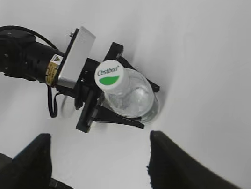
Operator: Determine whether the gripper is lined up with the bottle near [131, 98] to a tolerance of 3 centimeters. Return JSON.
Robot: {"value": false}
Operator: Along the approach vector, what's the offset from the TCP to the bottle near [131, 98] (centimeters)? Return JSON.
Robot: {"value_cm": 14.0}
